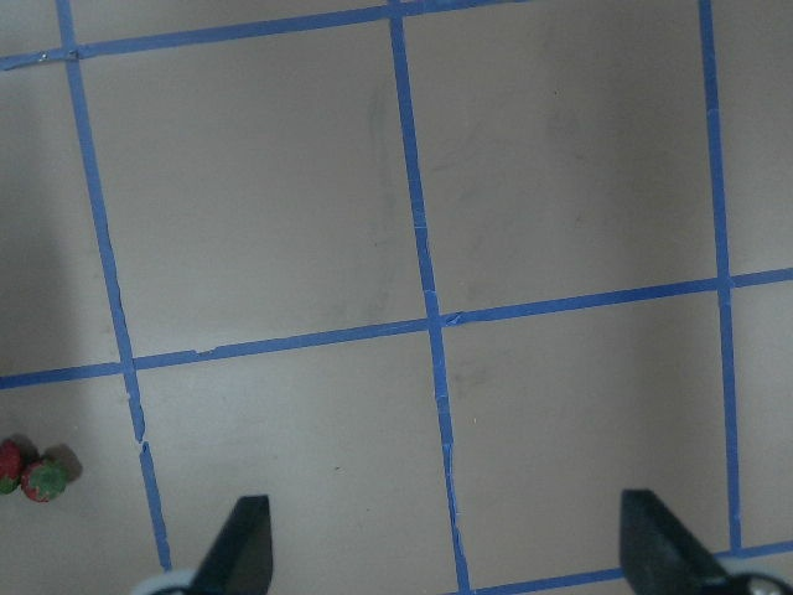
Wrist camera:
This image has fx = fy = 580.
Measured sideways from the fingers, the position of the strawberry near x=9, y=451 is 317 millimeters to the left.
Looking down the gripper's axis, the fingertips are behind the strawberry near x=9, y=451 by 272 millimeters.
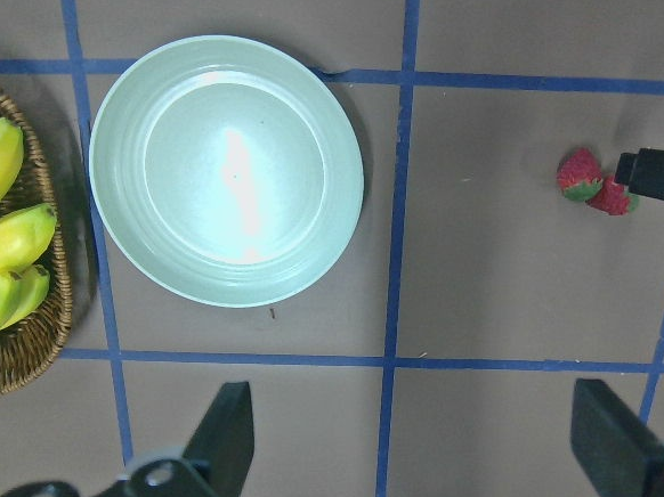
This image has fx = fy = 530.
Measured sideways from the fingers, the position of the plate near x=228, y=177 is 126 millimeters to the left.
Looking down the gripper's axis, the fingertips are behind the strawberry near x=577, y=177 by 248 millimeters.
